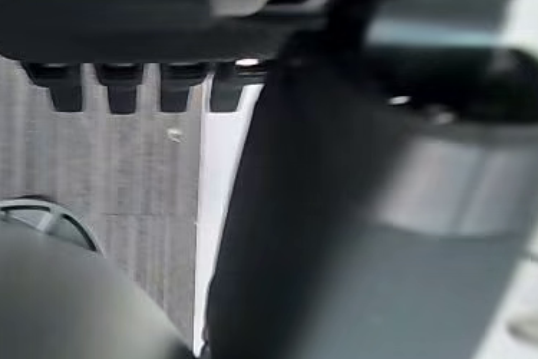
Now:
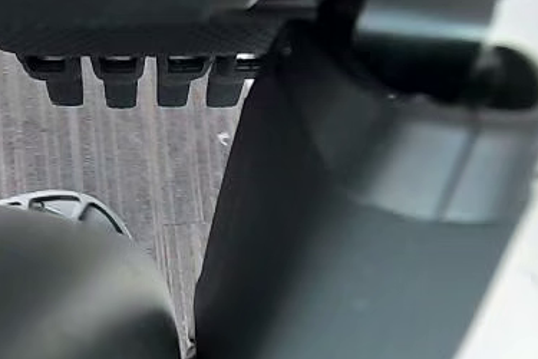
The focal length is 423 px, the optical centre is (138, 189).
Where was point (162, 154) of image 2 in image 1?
[110, 141]
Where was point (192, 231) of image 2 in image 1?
[130, 223]
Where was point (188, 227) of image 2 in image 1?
[126, 219]
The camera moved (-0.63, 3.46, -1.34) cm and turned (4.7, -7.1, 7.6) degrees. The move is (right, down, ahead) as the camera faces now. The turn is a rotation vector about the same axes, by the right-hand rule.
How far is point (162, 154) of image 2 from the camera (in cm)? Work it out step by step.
Match in image 1: (110, 141)
Lens distortion: small
Corrected for the turn = (110, 141) rotated by (-4.7, 7.1, -7.6) degrees = (159, 177)
Shift in y = 177 − 154 = 23 px
Pixels from centre = 177 − 189 = -12 px
Depth = (focal length × move down − pixels from centre × move ahead) ÷ shift = (423 × 3.46 − (-12) × (-1.34)) ÷ 23 = (1463.58 − 16.08) ÷ 23 = 1447.5 ÷ 23 = 62.9 cm
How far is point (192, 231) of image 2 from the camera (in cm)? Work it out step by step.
Match in image 1: (130, 223)
Lens distortion: small
Corrected for the turn = (130, 223) rotated by (-4.7, 7.1, -7.6) degrees = (190, 256)
Shift in y = 256 − 231 = 25 px
Pixels from centre = 256 − 189 = 67 px
Depth = (focal length × move down − pixels from centre × move ahead) ÷ shift = (423 × 3.46 − 67 × (-1.34)) ÷ 25 = (1463.58 − (-89.78)) ÷ 25 = 1553.36 ÷ 25 = 62.1 cm
